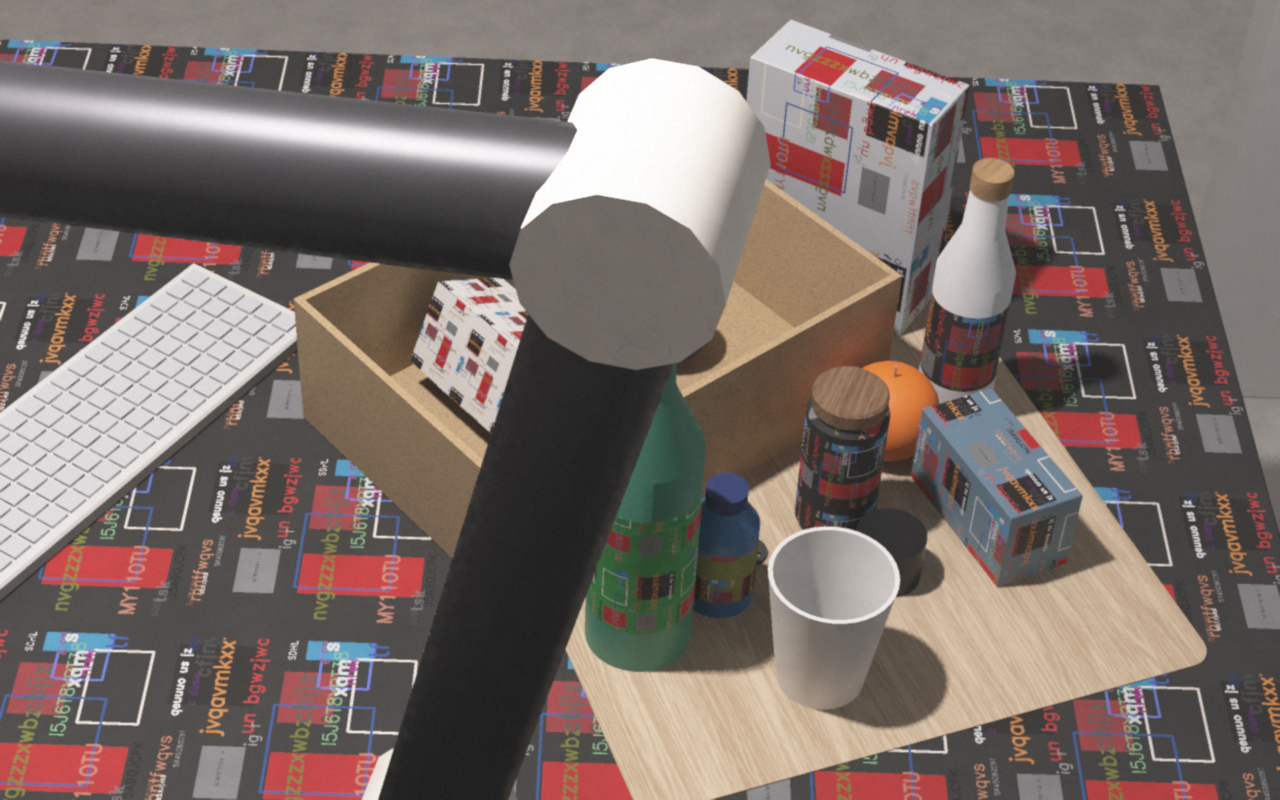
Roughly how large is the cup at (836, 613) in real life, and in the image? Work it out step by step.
Physical span ≈ 12.3 cm
Endpoints: (830, 527), (843, 705)
Span in the image = √((843 − 830)² + (705 − 527)²) = 178 px
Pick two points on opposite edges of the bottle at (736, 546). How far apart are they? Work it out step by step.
Physical span ≈ 4.2 cm
Endpoints: (698, 543), (757, 548)
Span in the image = √((757 − 698)² + (548 − 543)²) = 59 px
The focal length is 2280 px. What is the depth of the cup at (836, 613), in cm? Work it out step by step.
Distance = focal length × physical span / span in the image = 2280 × 12.3 / 178 = 157.6 cm
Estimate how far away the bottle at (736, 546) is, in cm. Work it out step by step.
Distance = focal length × physical span / span in the image = 2280 × 4.2 / 59 = 162.3 cm
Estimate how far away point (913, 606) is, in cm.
165.0
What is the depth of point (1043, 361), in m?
1.855
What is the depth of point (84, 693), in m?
1.562
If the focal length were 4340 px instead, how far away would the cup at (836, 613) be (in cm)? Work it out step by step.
Distance = focal length × physical span / span in the image = 4340 × 12.3 / 178 = 299.9 cm
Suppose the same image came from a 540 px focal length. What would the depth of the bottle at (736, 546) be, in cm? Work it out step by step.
Distance = focal length × physical span / span in the image = 540 × 4.2 / 59 = 38.4 cm
